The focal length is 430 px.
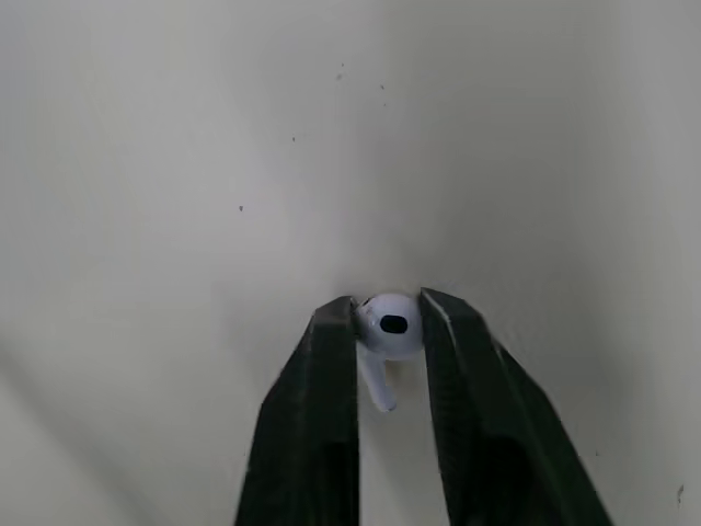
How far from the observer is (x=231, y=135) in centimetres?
10.5

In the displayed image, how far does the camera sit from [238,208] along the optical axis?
11.1 centimetres

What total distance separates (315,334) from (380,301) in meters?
0.024

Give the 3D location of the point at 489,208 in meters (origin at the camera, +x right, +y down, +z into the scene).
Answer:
(0.034, -0.013, 0.105)

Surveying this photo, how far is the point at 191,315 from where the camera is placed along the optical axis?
124 millimetres

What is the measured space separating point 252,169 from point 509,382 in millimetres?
75

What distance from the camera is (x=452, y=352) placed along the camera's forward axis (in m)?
0.073

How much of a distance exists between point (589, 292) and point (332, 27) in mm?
87

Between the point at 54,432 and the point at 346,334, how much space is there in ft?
0.429

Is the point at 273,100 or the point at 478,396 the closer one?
the point at 478,396

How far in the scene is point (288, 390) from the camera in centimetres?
7.0

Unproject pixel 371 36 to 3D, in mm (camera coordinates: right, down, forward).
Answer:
(5, -50, 95)

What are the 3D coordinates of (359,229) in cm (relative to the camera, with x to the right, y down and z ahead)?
(0.3, -0.8, 11.0)

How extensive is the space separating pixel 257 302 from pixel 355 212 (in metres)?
0.037

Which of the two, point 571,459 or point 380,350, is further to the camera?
point 380,350

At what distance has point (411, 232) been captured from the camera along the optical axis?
4.29 inches

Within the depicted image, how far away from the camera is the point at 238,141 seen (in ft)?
0.345

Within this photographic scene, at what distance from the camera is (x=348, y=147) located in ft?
0.340

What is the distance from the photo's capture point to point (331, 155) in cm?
10.5

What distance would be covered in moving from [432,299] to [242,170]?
0.183ft

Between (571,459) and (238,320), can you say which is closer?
(571,459)
